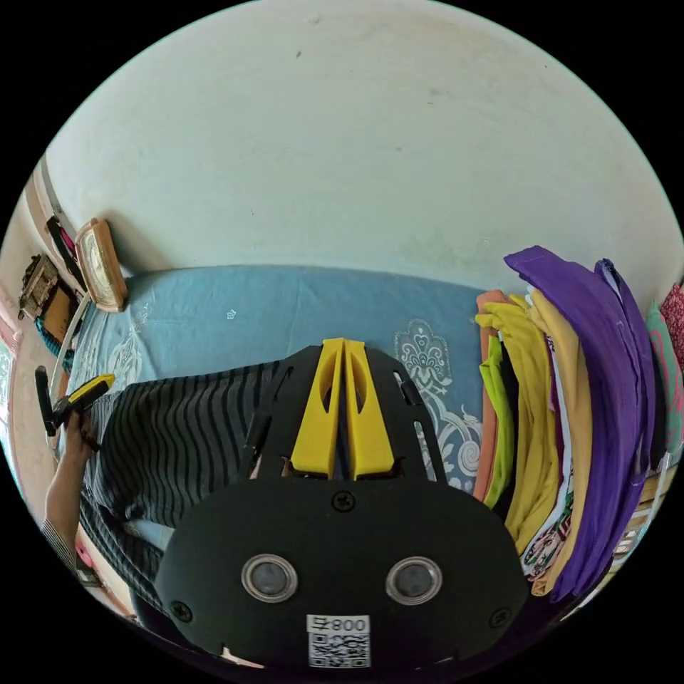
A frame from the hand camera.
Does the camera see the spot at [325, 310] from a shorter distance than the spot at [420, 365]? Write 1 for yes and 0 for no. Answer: 0
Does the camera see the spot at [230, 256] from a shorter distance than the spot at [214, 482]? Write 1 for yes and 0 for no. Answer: 0
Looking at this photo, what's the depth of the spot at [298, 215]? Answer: 10.2 inches
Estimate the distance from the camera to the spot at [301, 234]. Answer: 11.4 inches
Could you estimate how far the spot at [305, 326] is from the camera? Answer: 11.3 inches
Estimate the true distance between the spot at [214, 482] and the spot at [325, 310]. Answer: 11.4 inches
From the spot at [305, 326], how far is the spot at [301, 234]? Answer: 6.0 inches
